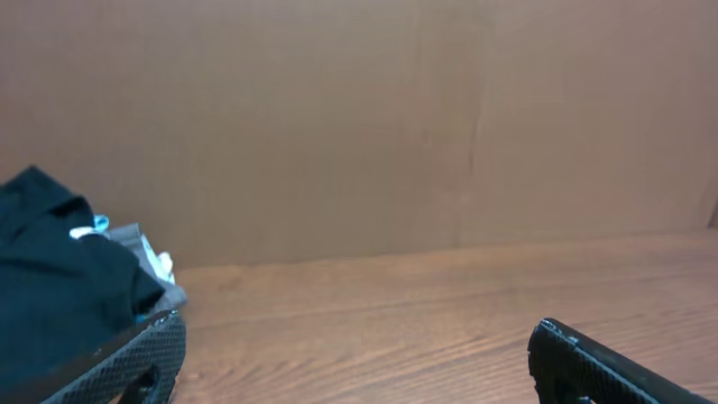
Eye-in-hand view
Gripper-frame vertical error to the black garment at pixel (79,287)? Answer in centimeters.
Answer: 16.4 centimeters down
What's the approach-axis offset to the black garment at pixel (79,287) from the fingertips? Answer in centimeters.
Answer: 21.6 centimeters
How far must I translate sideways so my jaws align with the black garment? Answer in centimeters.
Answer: 28.4 centimeters left
